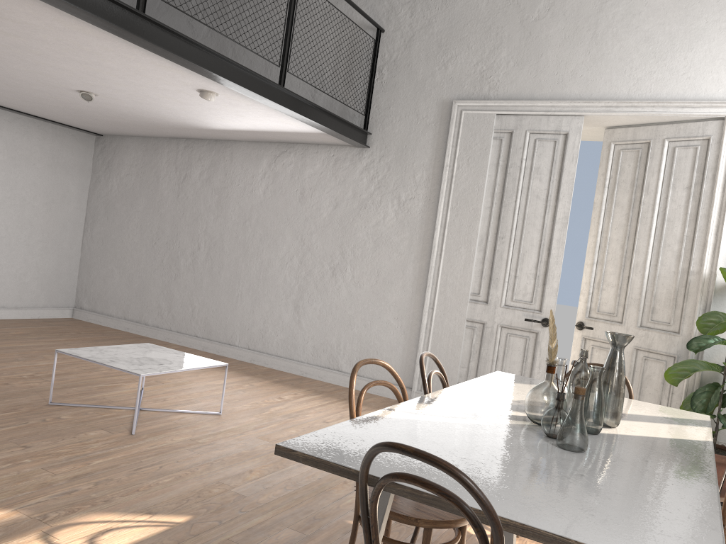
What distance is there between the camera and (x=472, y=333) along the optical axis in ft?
19.3

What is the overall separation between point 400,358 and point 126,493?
11.2 feet

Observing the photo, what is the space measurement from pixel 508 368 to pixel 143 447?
3258mm

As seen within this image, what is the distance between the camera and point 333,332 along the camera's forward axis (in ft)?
21.4

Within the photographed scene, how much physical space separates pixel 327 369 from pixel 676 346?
3.26 metres

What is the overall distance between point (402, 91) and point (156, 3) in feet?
12.4

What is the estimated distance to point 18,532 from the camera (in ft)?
8.55

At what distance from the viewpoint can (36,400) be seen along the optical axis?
4.47 metres

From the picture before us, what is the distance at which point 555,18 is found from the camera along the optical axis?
220 inches

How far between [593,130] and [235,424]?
4.20 m

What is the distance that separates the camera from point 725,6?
496cm

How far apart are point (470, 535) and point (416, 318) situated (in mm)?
3043

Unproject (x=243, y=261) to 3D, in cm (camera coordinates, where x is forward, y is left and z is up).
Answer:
(712, 135, 18)

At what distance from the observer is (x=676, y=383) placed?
4850 millimetres

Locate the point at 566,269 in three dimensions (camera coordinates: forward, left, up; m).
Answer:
(45.34, -14.65, 0.57)

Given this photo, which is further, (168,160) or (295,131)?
(168,160)

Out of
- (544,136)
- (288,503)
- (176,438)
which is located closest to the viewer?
(288,503)

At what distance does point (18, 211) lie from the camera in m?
7.57

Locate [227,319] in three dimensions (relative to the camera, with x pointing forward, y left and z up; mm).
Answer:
(7191, 1545, -485)

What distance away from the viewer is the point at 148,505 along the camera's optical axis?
3030 mm

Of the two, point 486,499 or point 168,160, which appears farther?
point 168,160

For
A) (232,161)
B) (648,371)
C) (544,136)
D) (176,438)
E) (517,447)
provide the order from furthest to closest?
1. (232,161)
2. (544,136)
3. (648,371)
4. (176,438)
5. (517,447)

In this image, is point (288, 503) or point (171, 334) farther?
point (171, 334)
